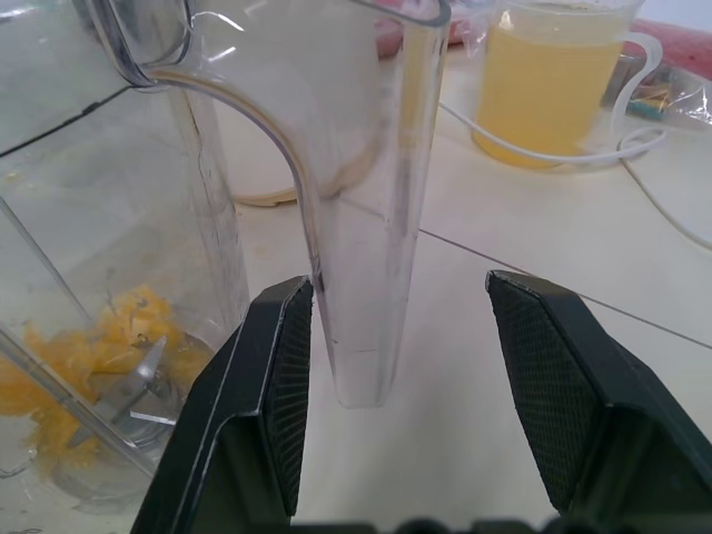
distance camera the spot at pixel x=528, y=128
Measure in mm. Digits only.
318
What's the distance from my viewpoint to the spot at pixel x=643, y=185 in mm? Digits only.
314
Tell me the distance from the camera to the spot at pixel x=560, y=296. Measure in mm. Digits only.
77
